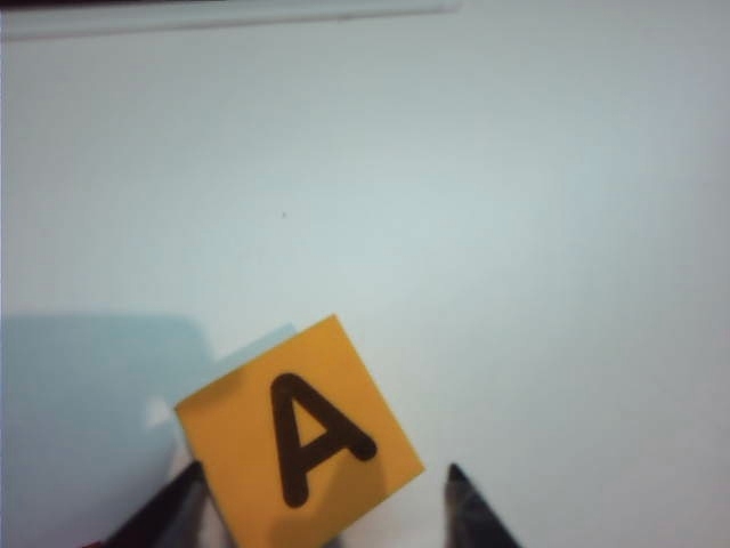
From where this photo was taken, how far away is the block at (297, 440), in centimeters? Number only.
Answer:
13.0
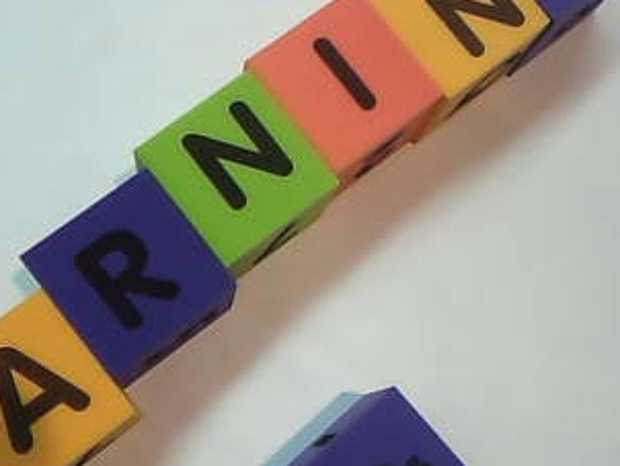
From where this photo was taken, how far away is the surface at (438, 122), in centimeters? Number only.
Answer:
36.6
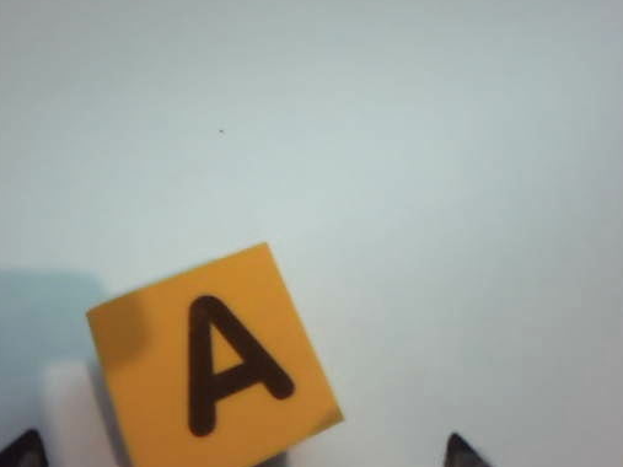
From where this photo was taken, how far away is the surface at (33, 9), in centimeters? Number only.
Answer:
21.2
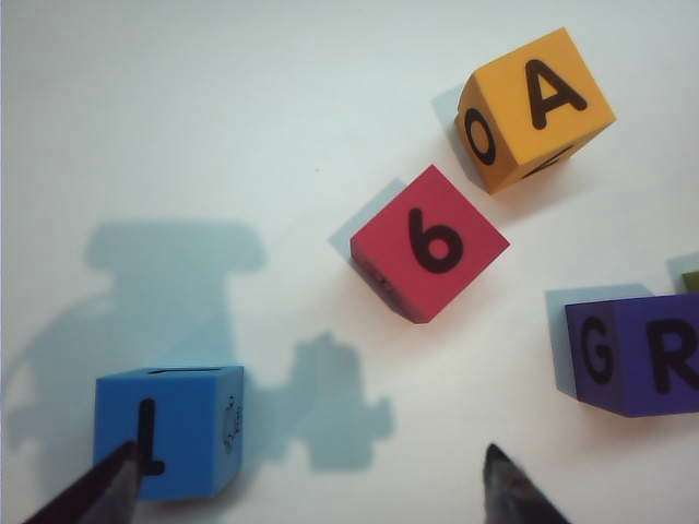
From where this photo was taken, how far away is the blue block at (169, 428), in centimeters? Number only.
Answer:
20.6
